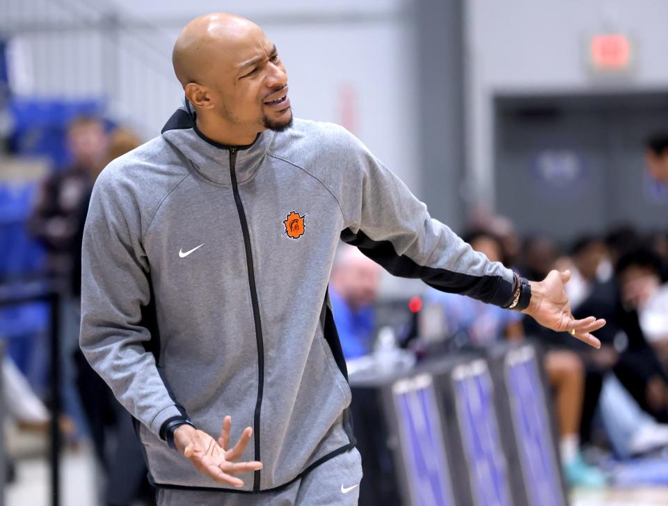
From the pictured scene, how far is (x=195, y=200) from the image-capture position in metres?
4.57

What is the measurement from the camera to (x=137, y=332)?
4621 mm

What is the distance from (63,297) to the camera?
10.1m

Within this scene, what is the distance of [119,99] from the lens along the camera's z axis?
23219mm

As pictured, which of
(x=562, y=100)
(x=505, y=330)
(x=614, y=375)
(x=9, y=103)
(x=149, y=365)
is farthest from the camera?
(x=562, y=100)

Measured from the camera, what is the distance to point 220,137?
4.62m

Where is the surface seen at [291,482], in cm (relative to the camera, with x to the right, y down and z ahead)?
(-9, 49, 466)

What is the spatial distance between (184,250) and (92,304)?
0.22m

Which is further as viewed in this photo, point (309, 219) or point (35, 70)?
point (35, 70)

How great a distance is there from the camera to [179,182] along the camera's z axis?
4.56m

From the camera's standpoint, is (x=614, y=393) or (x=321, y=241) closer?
(x=321, y=241)

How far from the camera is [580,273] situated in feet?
59.4

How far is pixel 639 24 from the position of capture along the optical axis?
23953 millimetres

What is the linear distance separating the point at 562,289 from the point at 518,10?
19.2 metres

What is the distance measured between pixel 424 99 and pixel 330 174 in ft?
61.7

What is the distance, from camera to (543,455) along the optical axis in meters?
10.8

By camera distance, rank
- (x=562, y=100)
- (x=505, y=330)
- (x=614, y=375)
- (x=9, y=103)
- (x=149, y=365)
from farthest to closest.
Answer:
(x=562, y=100), (x=9, y=103), (x=614, y=375), (x=505, y=330), (x=149, y=365)

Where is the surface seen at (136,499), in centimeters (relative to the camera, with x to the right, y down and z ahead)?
(-86, 107, 946)

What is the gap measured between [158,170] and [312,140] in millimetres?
395

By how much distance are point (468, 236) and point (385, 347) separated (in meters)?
3.83

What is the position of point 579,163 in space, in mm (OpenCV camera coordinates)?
(2878, -1050, 25391)

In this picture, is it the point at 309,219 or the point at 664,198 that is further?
the point at 664,198

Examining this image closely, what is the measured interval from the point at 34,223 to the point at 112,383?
9.17 meters
